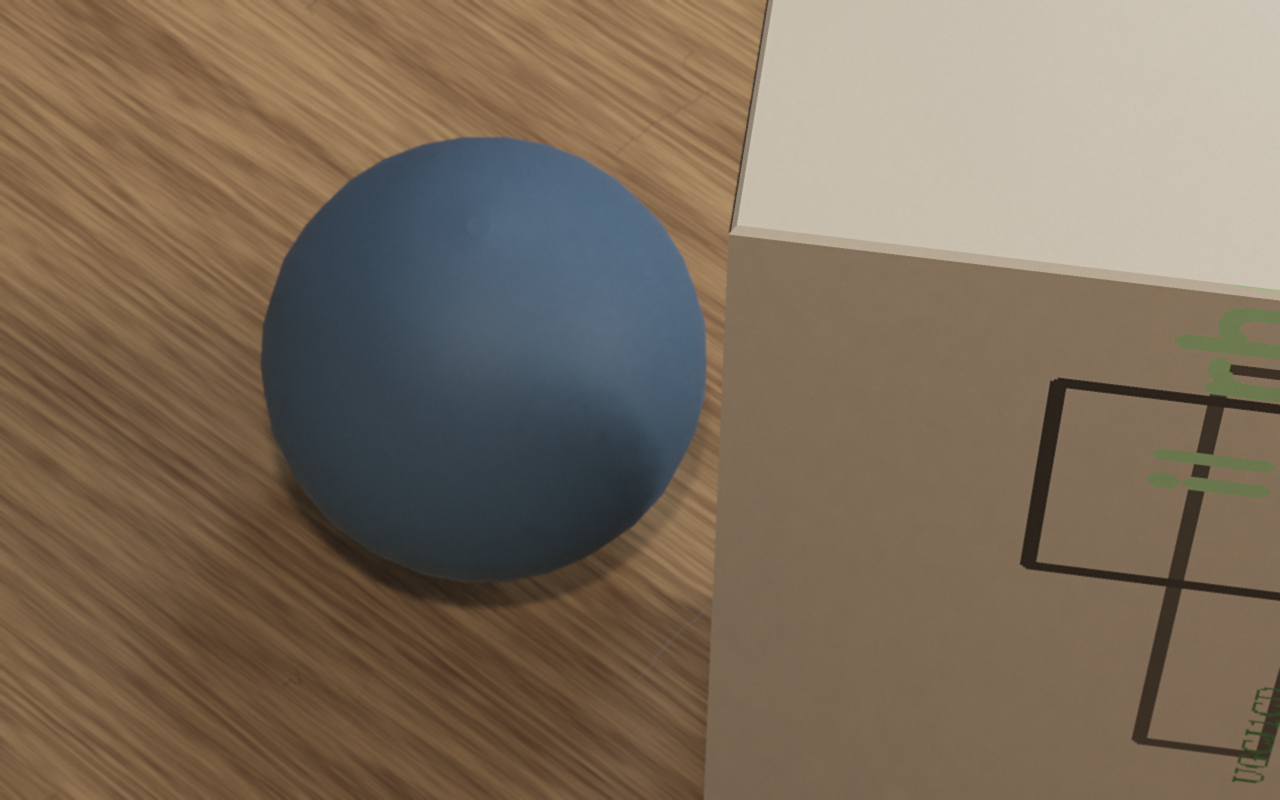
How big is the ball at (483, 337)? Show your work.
Real size ≈ 6.5 cm
Edge pixels: (483, 137), (483, 581)
Size in pixels = 581 - 137 = 444 px
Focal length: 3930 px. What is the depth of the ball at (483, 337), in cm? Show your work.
Distance from the camera = focal length × real size / size in pixels = 3930 × 6.5 / 444 = 57.5 cm
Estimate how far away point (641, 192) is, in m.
0.647
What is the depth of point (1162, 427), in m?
0.448
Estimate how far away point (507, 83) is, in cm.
66.0
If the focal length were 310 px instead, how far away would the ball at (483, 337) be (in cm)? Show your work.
Distance from the camera = focal length × real size / size in pixels = 310 × 6.5 / 444 = 4.5 cm
